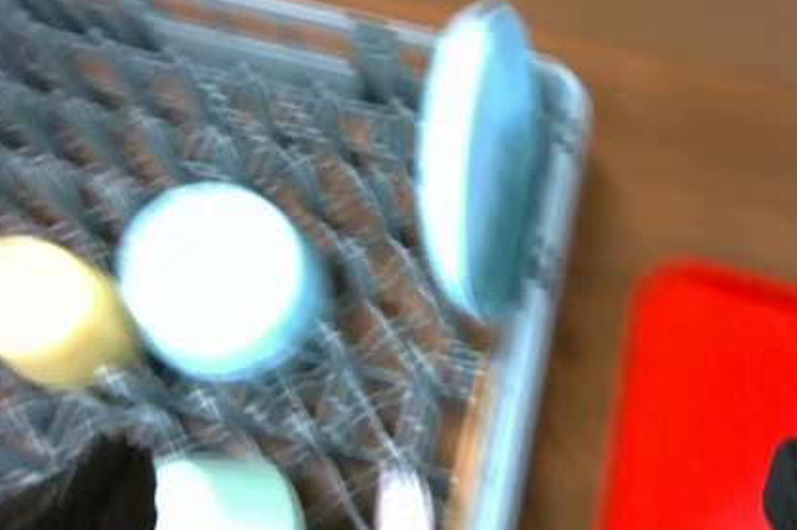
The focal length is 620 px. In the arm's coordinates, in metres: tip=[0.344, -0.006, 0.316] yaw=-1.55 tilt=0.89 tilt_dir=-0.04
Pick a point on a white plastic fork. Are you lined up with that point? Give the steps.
White plastic fork: pixel (407, 508)
Going straight down, the gripper lands at: (420, 519)
Gap right in the image ≈ -0.007 m
Gap up in the image ≈ 0.005 m
Image right, in the arm's axes = (cos(yaw), sin(yaw)) = (cos(-1.55), sin(-1.55)) = (0.021, -1.000)
Image up, in the arm's axes = (-sin(yaw), cos(yaw)) = (1.000, 0.021)
Move = gap right * image right + gap up * image up = -0.007 * (0.021, -1.000) + 0.005 * (1.000, 0.021) = (0.005, 0.007) m
Goal = tip + move = (0.344, -0.006) + (0.005, 0.007) = (0.349, 0.001) m
Length of the move = sqrt(0.005^2 + 0.007^2) = 0.009 m
Lined up (within 0.02 m)? 0.009 < 0.02, so yes
